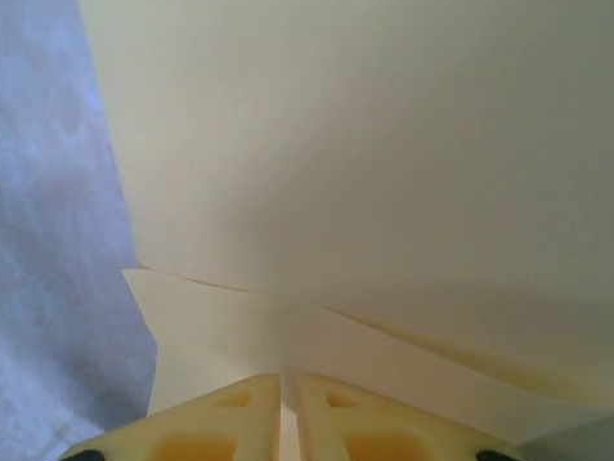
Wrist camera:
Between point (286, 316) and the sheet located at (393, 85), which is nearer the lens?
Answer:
The sheet located at (393, 85).
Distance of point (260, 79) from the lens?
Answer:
Approximately 6.8cm.
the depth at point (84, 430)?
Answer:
Approximately 18.0cm.
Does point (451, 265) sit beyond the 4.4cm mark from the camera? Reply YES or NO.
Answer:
YES.
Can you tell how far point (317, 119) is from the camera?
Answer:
Approximately 6.6cm.
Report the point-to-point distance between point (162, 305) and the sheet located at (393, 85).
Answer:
Approximately 7.4cm.
